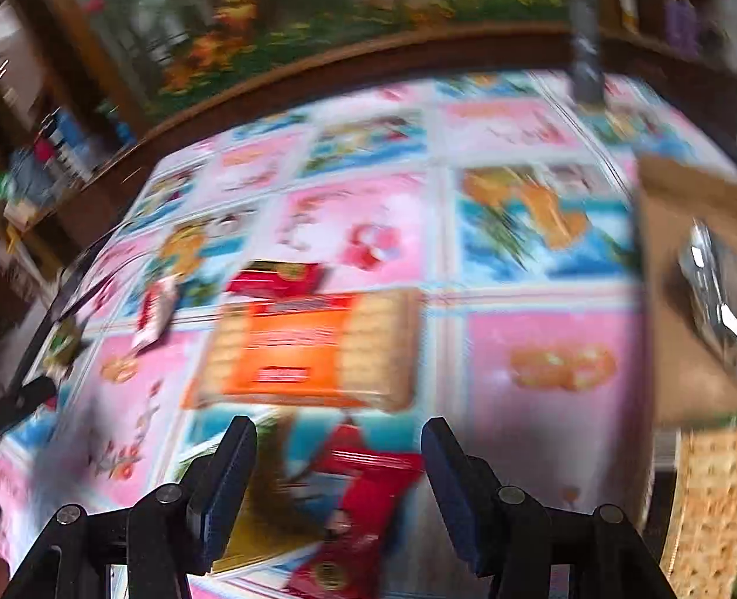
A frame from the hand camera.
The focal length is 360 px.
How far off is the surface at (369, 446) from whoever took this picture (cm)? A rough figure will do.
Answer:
14 cm.
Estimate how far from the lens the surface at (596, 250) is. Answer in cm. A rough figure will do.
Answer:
18 cm.
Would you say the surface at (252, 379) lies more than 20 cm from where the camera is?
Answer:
No.
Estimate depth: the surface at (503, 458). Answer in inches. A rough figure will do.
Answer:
5 in.
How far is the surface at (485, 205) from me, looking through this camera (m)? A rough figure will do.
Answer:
0.23 m.
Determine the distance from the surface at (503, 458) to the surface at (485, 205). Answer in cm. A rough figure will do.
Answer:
16 cm.
